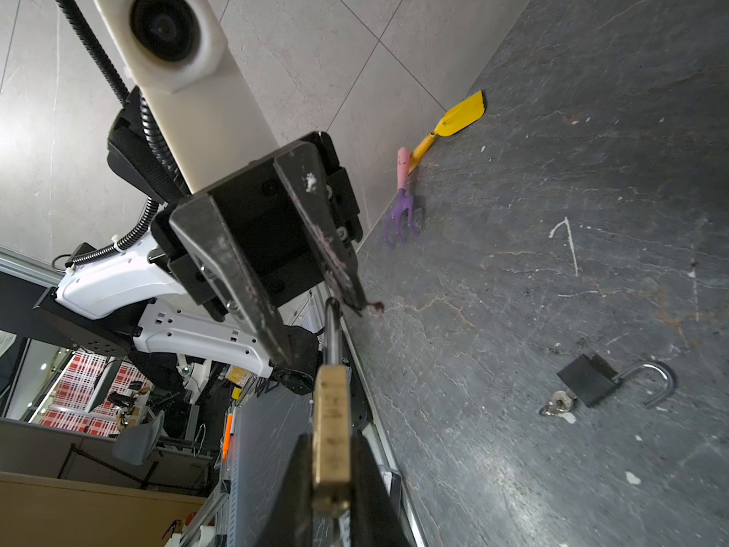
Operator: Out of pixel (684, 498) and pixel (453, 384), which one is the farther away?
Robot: pixel (453, 384)
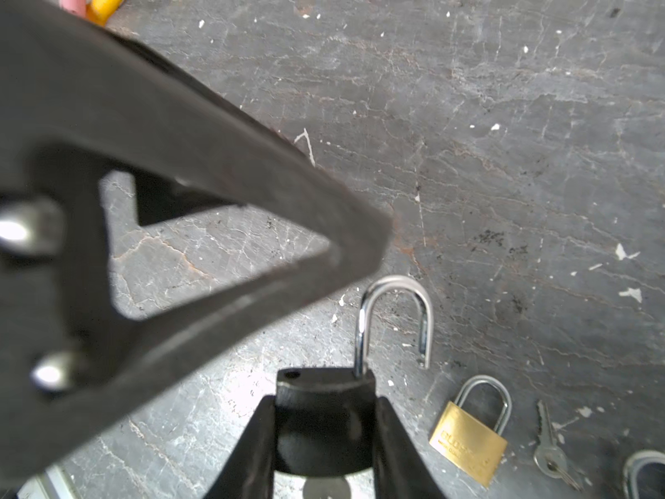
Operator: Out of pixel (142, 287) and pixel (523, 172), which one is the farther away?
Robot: pixel (142, 287)
